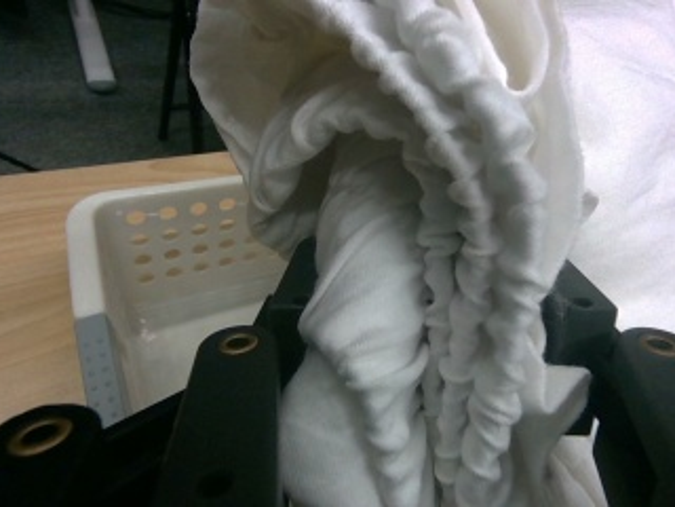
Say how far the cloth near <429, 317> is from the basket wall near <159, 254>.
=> Around 216 millimetres
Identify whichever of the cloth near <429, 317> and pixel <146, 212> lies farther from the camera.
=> Pixel <146, 212>
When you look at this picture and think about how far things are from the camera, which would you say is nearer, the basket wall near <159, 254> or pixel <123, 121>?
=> The basket wall near <159, 254>
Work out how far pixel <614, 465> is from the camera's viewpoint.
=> Around 66 millimetres
